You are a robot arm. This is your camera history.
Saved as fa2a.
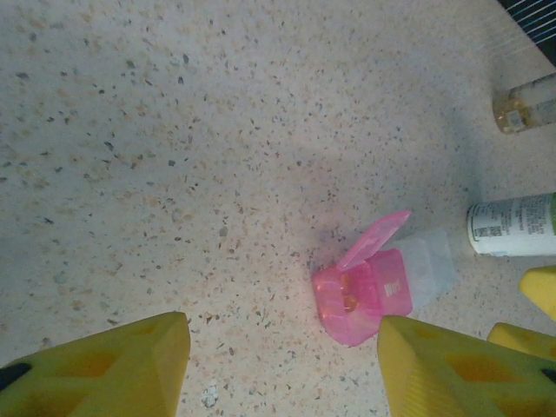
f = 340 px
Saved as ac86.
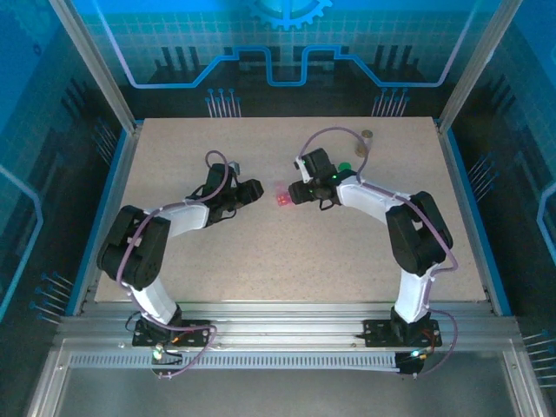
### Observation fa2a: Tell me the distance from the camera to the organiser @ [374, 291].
18.4 cm

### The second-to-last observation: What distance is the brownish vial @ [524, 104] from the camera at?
36.1 cm

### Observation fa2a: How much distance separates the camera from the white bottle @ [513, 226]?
27.4 cm

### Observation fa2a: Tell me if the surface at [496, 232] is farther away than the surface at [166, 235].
yes

